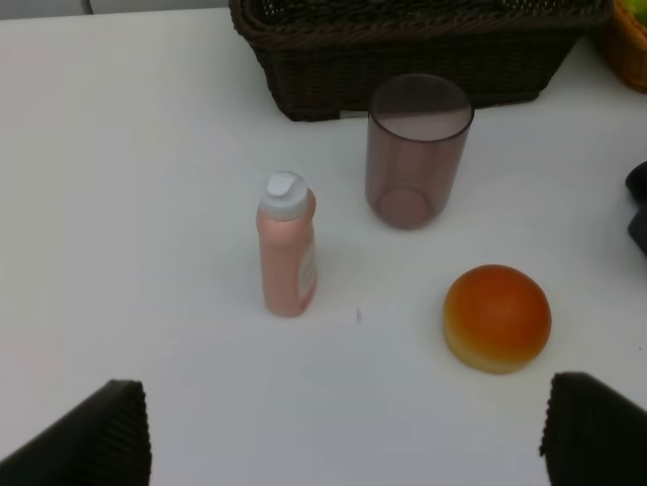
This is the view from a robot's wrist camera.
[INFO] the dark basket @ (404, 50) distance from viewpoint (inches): 18.6
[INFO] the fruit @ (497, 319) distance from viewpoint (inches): 14.5
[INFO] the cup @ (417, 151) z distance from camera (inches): 15.1
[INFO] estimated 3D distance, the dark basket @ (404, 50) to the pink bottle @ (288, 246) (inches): 8.3
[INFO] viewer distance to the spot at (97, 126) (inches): 20.5
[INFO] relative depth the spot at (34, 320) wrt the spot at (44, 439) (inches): 12.4
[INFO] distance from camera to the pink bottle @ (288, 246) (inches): 13.8
